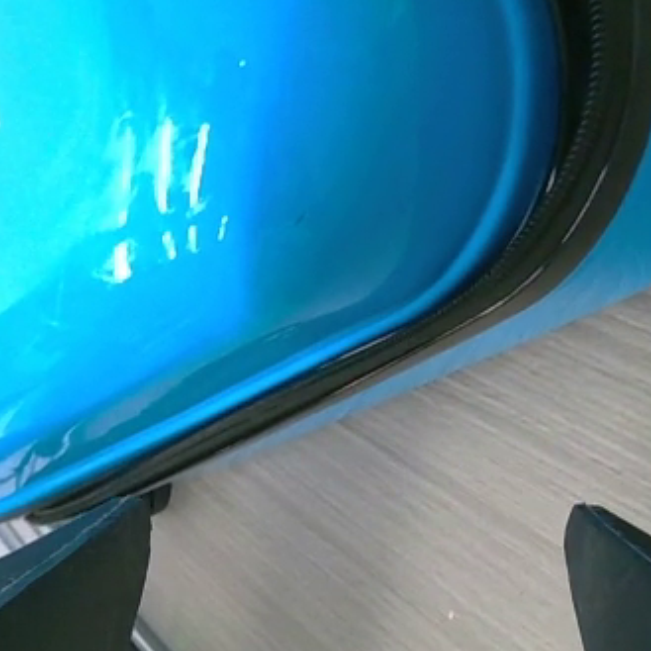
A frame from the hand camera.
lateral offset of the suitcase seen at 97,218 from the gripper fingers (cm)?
5.4 cm left

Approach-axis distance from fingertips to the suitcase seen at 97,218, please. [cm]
5.4 cm

